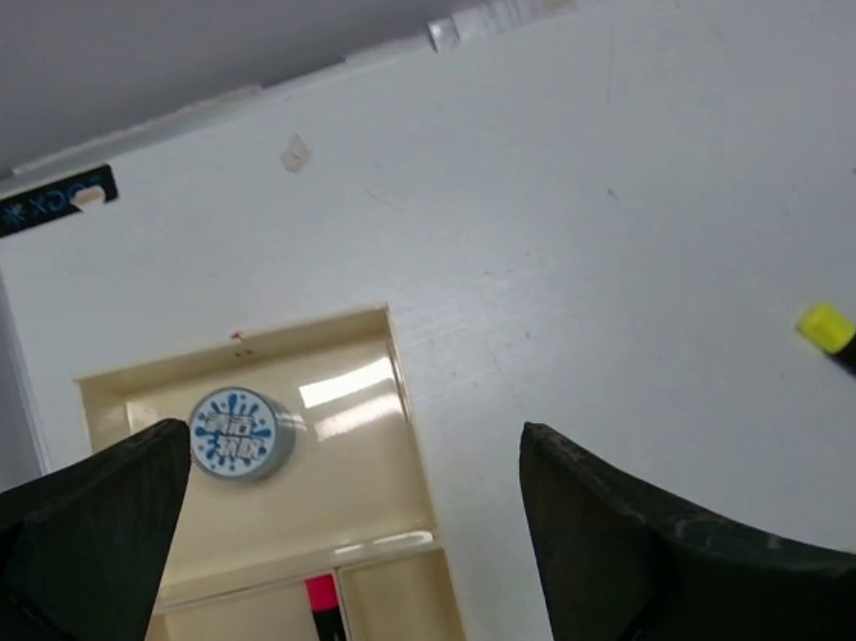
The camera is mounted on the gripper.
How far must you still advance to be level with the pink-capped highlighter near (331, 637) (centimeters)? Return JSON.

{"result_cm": 4.3}

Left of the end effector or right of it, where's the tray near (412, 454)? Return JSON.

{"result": "right"}

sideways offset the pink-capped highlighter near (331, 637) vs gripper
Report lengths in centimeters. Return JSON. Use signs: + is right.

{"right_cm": -2.5}

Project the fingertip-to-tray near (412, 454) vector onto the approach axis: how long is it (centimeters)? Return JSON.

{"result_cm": 16.3}

